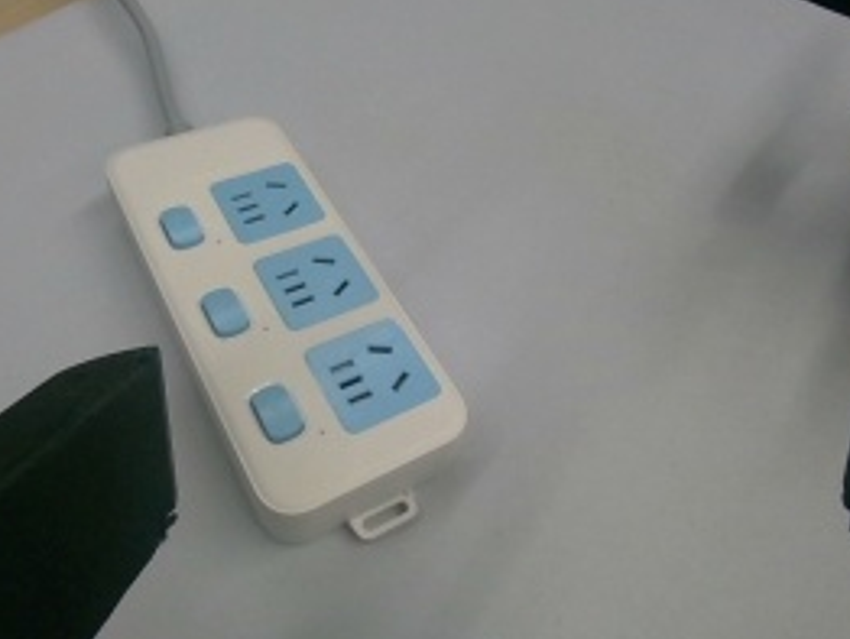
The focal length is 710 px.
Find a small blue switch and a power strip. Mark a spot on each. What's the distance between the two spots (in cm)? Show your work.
Small blue switch: at (274, 407), depth ≈ 21.3 cm
Power strip: at (332, 394), depth ≈ 22.0 cm
Difference in the image plane ≈ 1.7 cm
Depth difference = 22.0 − 21.3 = 0.7 cm
Distance = √(difference in the image plane² + depth difference²) = √(1.7² + 0.7²) = 1.8 cm
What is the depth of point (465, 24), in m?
0.402
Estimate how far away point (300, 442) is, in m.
0.210
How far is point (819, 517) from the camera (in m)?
0.253
